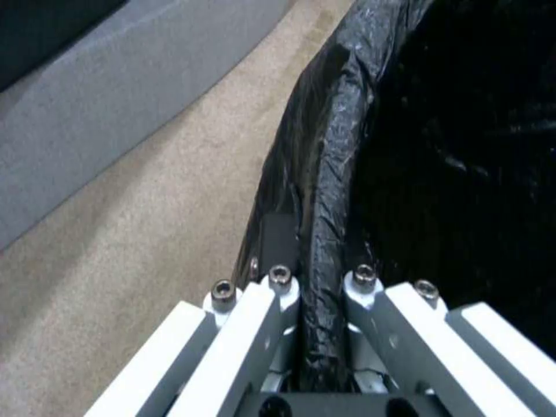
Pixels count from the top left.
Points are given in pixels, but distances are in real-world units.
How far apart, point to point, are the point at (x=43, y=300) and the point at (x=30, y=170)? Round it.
~14 centimeters
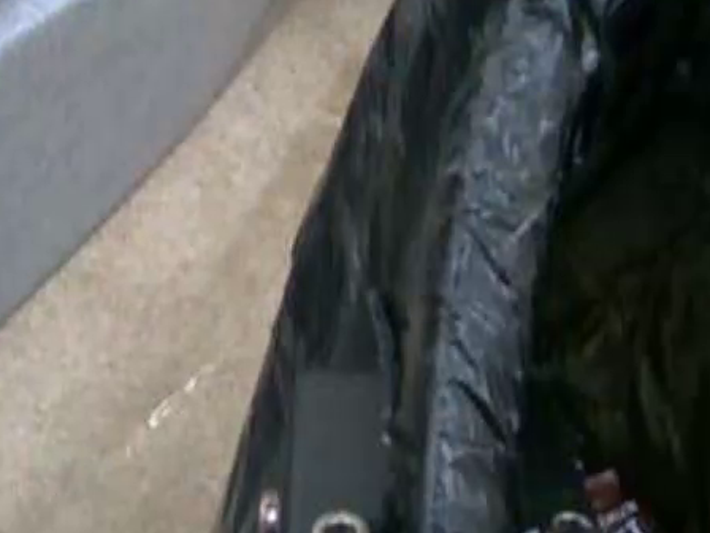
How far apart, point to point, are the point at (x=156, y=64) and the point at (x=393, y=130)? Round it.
~50 centimeters
